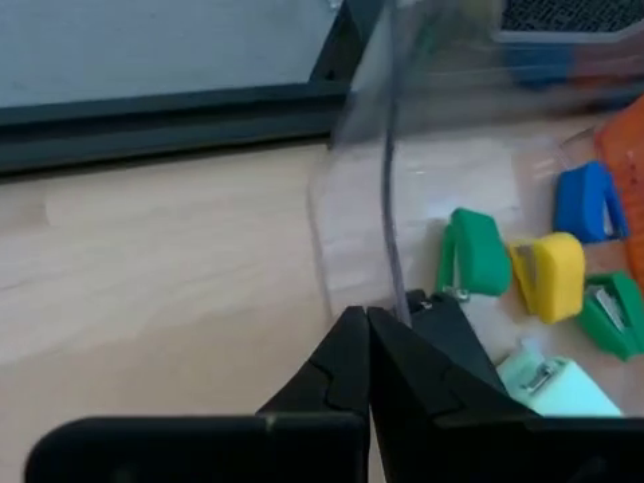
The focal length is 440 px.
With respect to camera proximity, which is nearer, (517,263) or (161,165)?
(161,165)

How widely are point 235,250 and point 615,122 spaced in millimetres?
206

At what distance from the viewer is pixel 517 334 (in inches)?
8.03

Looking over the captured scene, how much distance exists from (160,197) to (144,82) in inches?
1.84

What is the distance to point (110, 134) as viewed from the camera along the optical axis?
6.37 inches

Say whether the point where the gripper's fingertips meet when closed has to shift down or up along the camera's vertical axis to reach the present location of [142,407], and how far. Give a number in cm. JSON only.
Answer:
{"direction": "down", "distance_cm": 4.0}

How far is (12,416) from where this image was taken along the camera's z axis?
0.480 ft

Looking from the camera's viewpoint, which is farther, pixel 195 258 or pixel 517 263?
pixel 517 263

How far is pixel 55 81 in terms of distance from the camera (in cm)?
16.4

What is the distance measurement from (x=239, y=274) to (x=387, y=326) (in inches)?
3.74

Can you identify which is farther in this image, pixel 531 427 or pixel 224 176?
pixel 224 176

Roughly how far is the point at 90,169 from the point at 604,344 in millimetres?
242

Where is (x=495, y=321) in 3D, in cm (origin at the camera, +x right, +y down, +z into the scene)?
(8.1, 3.7, 20.2)

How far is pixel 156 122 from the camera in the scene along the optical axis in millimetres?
167

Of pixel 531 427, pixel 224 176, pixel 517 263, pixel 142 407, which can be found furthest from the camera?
pixel 517 263

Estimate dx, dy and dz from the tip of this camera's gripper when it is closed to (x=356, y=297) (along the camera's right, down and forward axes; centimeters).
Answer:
(0.4, 0.4, 7.7)

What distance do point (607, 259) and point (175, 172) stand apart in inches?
8.48

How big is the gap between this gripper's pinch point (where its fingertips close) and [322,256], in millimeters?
78

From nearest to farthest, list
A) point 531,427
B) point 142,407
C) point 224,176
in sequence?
point 531,427 → point 142,407 → point 224,176

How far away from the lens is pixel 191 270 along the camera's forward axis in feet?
0.560

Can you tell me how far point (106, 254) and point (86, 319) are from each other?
0.082 ft

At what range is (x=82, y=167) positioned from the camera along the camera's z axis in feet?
0.548

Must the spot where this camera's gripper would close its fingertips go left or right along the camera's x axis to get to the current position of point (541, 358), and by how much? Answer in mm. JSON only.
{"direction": "right", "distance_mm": 84}

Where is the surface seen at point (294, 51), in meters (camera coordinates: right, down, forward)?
(-0.012, -0.083, 0.190)

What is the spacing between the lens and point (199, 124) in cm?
17.1

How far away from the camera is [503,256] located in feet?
0.607

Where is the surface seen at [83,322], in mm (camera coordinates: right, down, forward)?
(-87, 30, 157)
